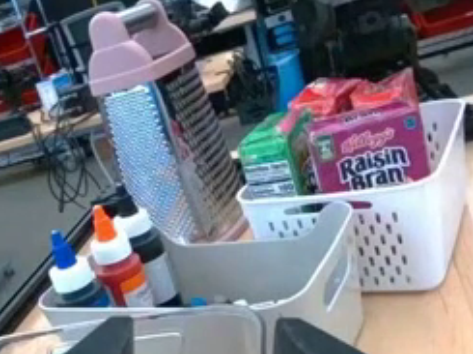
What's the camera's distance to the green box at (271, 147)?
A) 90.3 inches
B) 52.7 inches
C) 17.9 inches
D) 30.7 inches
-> C)
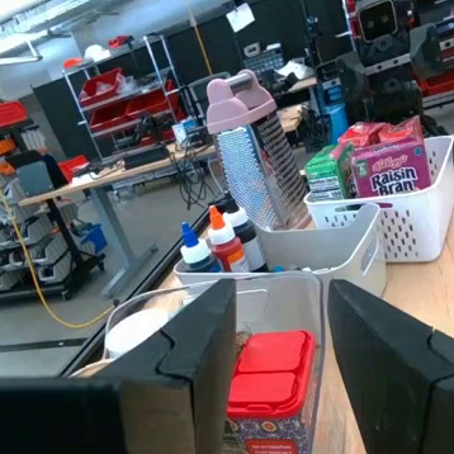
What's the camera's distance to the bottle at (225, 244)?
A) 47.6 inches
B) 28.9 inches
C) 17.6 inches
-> C)
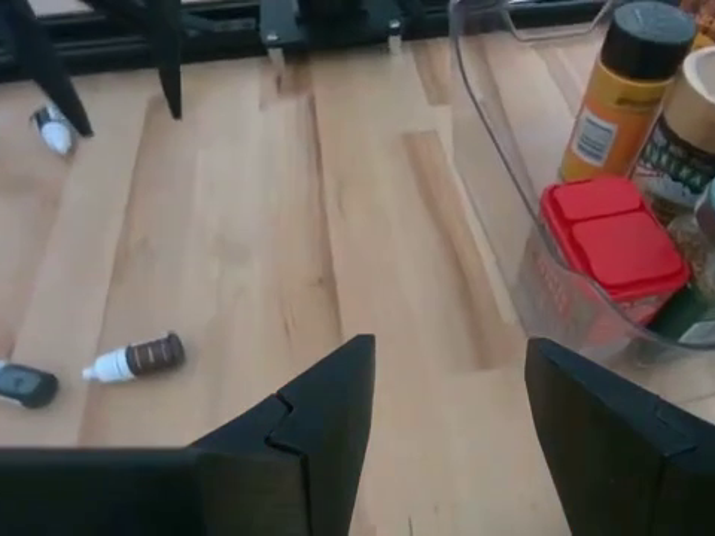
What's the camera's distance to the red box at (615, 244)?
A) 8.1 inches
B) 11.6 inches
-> A)
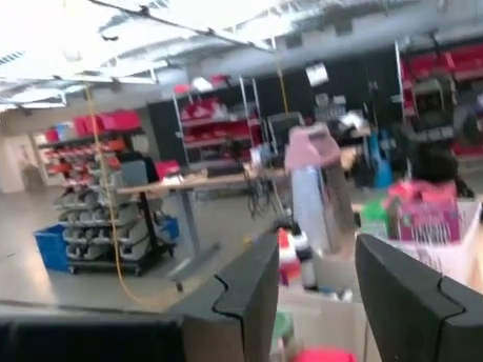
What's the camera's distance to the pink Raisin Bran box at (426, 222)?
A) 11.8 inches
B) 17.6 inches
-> B)
